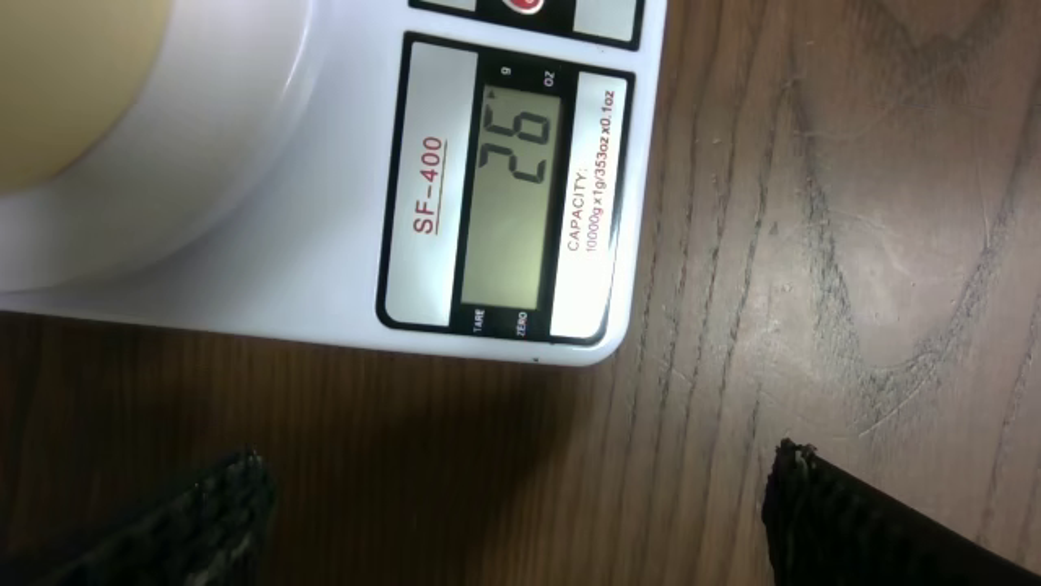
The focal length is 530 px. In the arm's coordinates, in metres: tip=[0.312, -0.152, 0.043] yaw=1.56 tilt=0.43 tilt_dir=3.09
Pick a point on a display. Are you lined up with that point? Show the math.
Display: at (518, 132)
Spot straight below the gripper: (516, 410)
Offset right in the picture ~ -0.001 m
Offset up in the picture ~ 0.071 m
Picture right, in the arm's axes = (cos(yaw), sin(yaw)) = (cos(1.56), sin(1.56)) = (0.011, 1.000)
Picture up, in the arm's axes = (-sin(yaw), cos(yaw)) = (-1.000, 0.011)
Move = offset right * picture right + offset up * picture up = -0.001 * (0.011, 1.000) + 0.071 * (-1.000, 0.011) = (-0.071, 0.000) m
New position = tip + move = (0.312, -0.152) + (-0.071, 0.000) = (0.241, -0.152) m
Length of the move = sqrt((-0.071)**2 + 0.000**2) = 0.071 m
Lined up (within 0.02 m)? 0.071 >= 0.02, so no
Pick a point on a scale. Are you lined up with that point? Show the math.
Scale: at (428, 235)
Spot straight below the gripper: (516, 410)
Offset right in the picture ~ -0.021 m
Offset up in the picture ~ 0.046 m
Picture right, in the arm's axes = (cos(yaw), sin(yaw)) = (cos(1.56), sin(1.56)) = (0.011, 1.000)
Picture up, in the arm's axes = (-sin(yaw), cos(yaw)) = (-1.000, 0.011)
Move = offset right * picture right + offset up * picture up = -0.021 * (0.011, 1.000) + 0.046 * (-1.000, 0.011) = (-0.046, -0.020) m
New position = tip + move = (0.312, -0.152) + (-0.046, -0.020) = (0.266, -0.172) m
Length of the move = sqrt((-0.046)**2 + (-0.020)**2) = 0.050 m
Lined up (within 0.02 m)? 0.050 >= 0.02, so no
